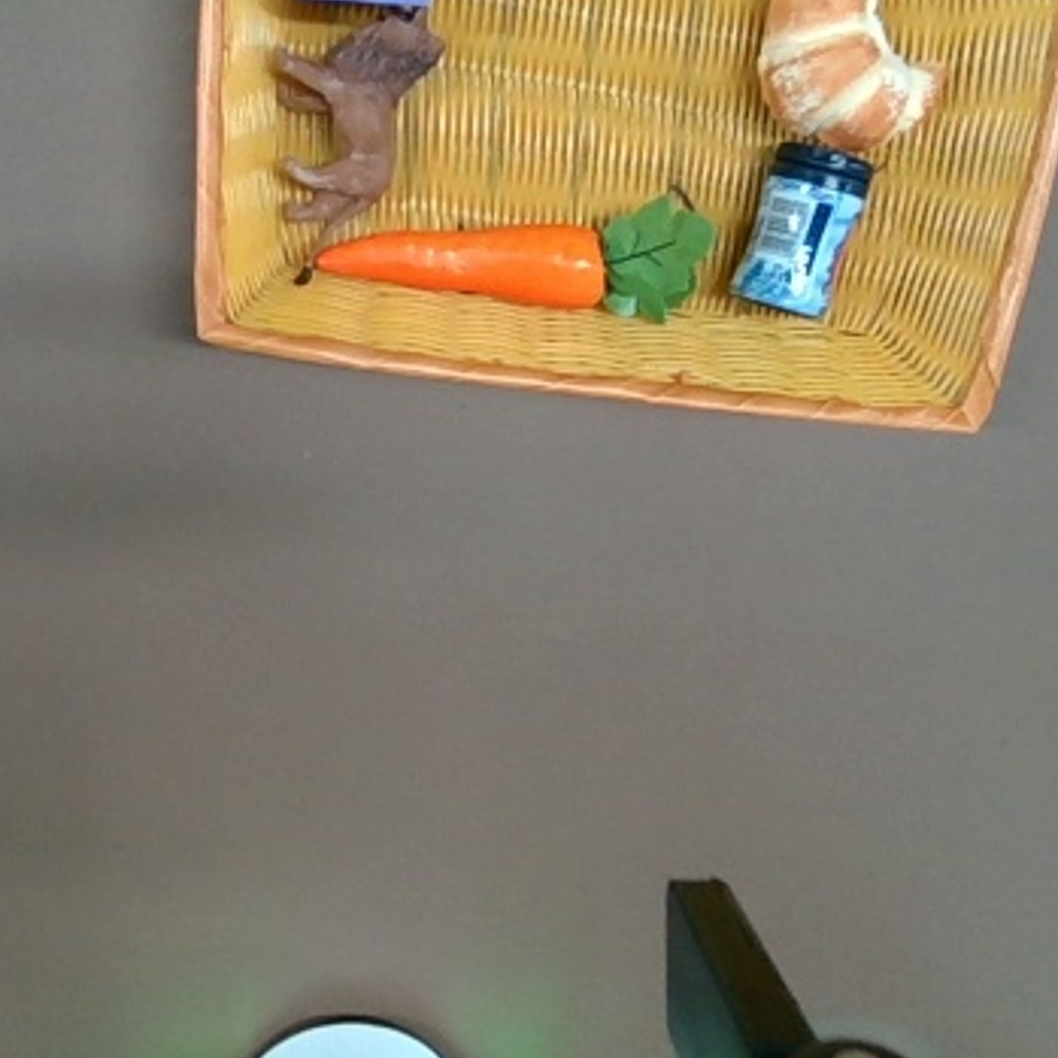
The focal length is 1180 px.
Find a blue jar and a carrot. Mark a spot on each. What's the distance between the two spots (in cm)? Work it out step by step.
Blue jar: pixel (810, 198), depth: about 55.9 cm
Carrot: pixel (635, 265), depth: about 57.5 cm
Offset across the image: about 8.6 cm
Depth offset = 57.5 - 55.9 = 1.6 cm
Total distance = sqrt(offset across the image^2 + depth offset^2) = sqrt(8.6^2 + 1.6^2) = 8.7 cm
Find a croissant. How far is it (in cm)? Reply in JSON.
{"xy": [838, 83], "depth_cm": 54.3}
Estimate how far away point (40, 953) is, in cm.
71.1
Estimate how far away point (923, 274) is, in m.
0.603
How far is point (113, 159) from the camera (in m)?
0.582
